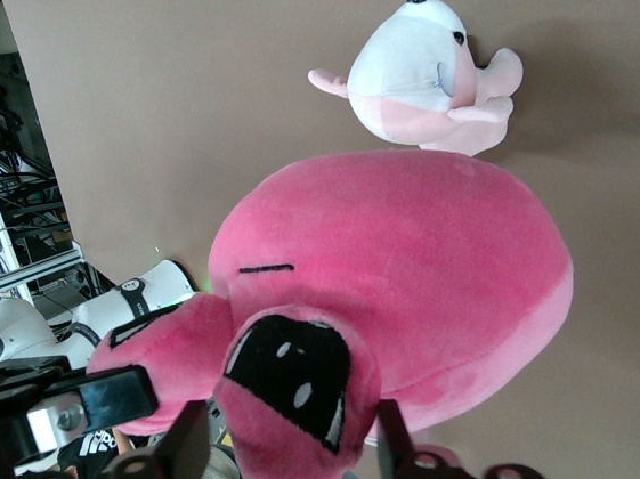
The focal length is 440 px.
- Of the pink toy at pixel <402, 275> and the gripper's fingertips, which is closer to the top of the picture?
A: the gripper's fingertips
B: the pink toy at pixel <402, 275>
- B
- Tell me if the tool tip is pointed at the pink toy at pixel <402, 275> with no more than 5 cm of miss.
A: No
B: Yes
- A
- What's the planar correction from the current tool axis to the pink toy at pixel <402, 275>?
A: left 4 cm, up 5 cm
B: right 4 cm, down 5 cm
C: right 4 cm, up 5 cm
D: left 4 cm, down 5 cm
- C
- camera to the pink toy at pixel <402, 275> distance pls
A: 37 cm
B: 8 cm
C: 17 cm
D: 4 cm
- C
